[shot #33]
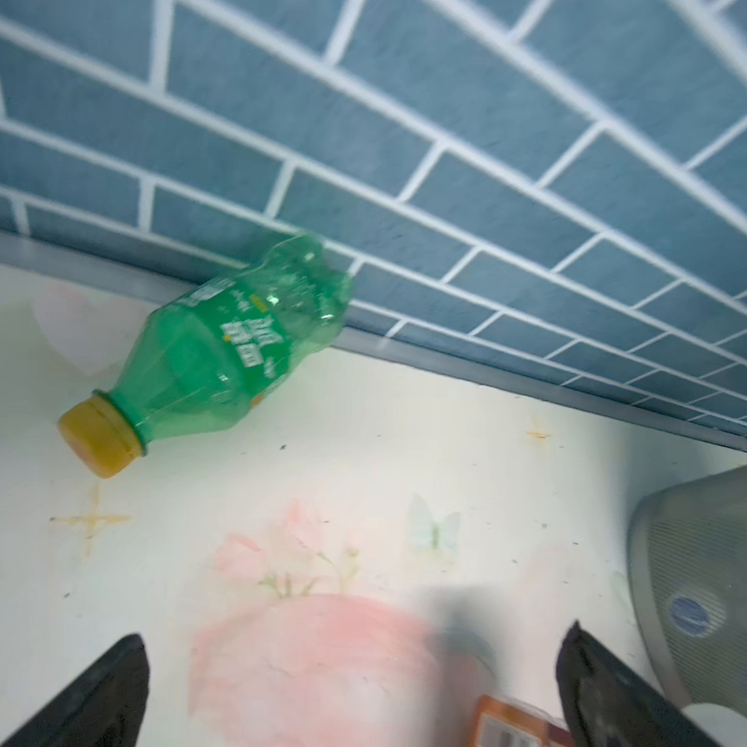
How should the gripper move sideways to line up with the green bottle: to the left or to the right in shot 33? left
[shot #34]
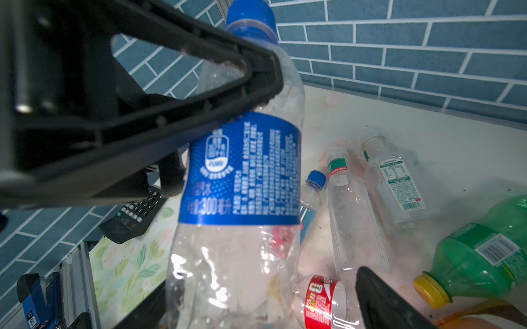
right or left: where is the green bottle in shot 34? right
